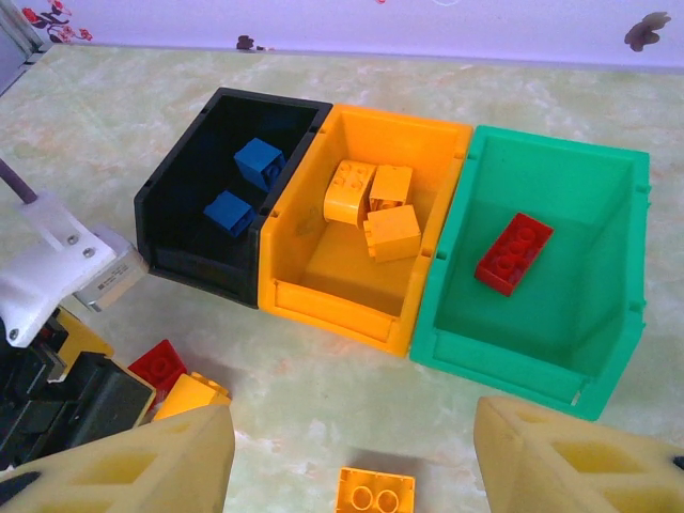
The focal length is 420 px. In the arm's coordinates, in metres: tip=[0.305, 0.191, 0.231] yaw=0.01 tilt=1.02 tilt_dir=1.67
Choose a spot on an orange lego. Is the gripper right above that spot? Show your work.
Orange lego: pixel (375, 492)
Where the gripper would land: (399, 487)
Error right in the picture ≈ -0.015 m
Error up in the picture ≈ -0.002 m
Picture right, in the arm's axes = (cos(yaw), sin(yaw)) = (cos(0.01), sin(0.01)) = (1.000, 0.010)
Picture up, in the arm's axes = (-sin(yaw), cos(yaw)) = (-0.010, 1.000)
Move = error right · picture right + error up · picture up = -0.015 · (1.000, 0.010) + (-0.002) · (-0.010, 1.000) = (-0.015, -0.002) m
Goal = tip + move = (0.305, 0.191) + (-0.015, -0.002) = (0.290, 0.189) m
Length of the move = √((-0.015)² + (-0.002)²) = 0.015 m
Lined up (within 0.02 m)? 0.015 < 0.02, so yes
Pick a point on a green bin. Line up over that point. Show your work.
Green bin: pixel (503, 370)
Where the gripper would land: (399, 487)
Error right in the picture ≈ 0.073 m
Error up in the picture ≈ 0.063 m
Picture right, in the arm's axes = (cos(yaw), sin(yaw)) = (cos(0.01), sin(0.01)) = (1.000, 0.010)
Picture up, in the arm's axes = (-sin(yaw), cos(yaw)) = (-0.010, 1.000)
Move = error right · picture right + error up · picture up = 0.073 · (1.000, 0.010) + 0.063 · (-0.010, 1.000) = (0.072, 0.064) m
Goal = tip + move = (0.305, 0.191) + (0.072, 0.064) = (0.377, 0.255) m
Length of the move = √(0.072² + 0.064²) = 0.096 m
Already lined up (within 0.02 m)? 0.096 ≥ 0.02, so no
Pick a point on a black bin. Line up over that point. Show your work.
Black bin: pixel (198, 268)
Where the gripper would land: (399, 487)
Error right in the picture ≈ -0.149 m
Error up in the picture ≈ 0.161 m
Picture right, in the arm's axes = (cos(yaw), sin(yaw)) = (cos(0.01), sin(0.01)) = (1.000, 0.010)
Picture up, in the arm's axes = (-sin(yaw), cos(yaw)) = (-0.010, 1.000)
Move = error right · picture right + error up · picture up = -0.149 · (1.000, 0.010) + 0.161 · (-0.010, 1.000) = (-0.151, 0.160) m
Goal = tip + move = (0.305, 0.191) + (-0.151, 0.160) = (0.154, 0.351) m
Length of the move = √((-0.151)² + 0.160²) = 0.220 m
Already lined up (within 0.02 m)? 0.220 ≥ 0.02, so no
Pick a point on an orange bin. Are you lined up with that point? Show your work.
Orange bin: pixel (330, 306)
Where the gripper would land: (399, 487)
Error right in the picture ≈ -0.039 m
Error up in the picture ≈ 0.116 m
Picture right, in the arm's axes = (cos(yaw), sin(yaw)) = (cos(0.01), sin(0.01)) = (1.000, 0.010)
Picture up, in the arm's axes = (-sin(yaw), cos(yaw)) = (-0.010, 1.000)
Move = error right · picture right + error up · picture up = -0.039 · (1.000, 0.010) + 0.116 · (-0.010, 1.000) = (-0.040, 0.116) m
Goal = tip + move = (0.305, 0.191) + (-0.040, 0.116) = (0.265, 0.307) m
Length of the move = √((-0.040)² + 0.116²) = 0.123 m
Lined up (within 0.02 m)? 0.123 ≥ 0.02, so no
